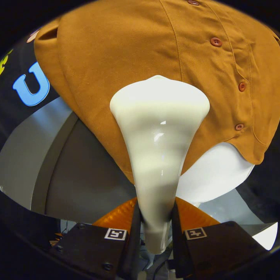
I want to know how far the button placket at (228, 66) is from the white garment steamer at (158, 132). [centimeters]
roughly 13.0 centimeters
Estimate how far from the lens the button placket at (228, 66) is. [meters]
roughly 0.100 meters
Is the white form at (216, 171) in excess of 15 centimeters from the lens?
yes
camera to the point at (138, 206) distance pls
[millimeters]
roughly 114 millimeters
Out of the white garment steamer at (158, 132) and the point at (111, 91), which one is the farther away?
the point at (111, 91)
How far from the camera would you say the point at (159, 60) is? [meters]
roughly 0.115 meters
